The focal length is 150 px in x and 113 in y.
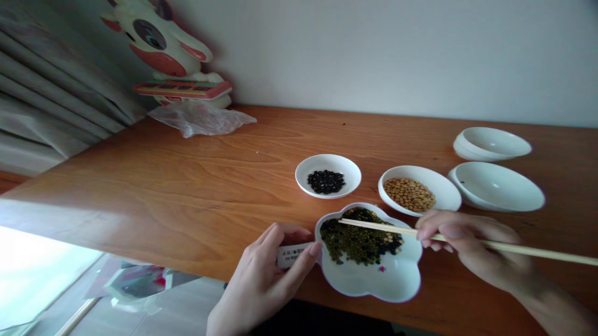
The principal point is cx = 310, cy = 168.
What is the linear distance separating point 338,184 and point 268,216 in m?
0.15

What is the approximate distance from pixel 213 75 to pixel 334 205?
58.4cm

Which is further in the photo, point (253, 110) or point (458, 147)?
point (253, 110)

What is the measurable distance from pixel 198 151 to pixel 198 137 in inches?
3.00

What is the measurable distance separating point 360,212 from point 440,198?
14.2 centimetres

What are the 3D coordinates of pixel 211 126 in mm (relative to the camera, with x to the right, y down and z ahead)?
(-292, -164, 428)

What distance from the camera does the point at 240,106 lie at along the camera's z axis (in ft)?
1.76

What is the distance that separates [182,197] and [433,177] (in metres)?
0.48

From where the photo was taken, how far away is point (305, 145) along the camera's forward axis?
0.39m

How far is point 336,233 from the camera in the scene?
23.4 centimetres

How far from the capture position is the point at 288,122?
17.99 inches

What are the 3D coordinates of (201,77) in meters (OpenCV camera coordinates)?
(-0.327, -0.363, 0.436)

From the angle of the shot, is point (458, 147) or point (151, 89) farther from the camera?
point (151, 89)

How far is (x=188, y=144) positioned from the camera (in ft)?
1.32

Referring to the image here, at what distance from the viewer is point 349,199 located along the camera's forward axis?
28.5 centimetres

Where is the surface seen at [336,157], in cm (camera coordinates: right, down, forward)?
(5.0, -2.8, 28.2)

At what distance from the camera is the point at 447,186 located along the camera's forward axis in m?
0.24

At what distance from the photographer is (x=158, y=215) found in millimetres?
270

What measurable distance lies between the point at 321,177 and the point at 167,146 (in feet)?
1.43

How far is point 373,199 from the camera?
283mm
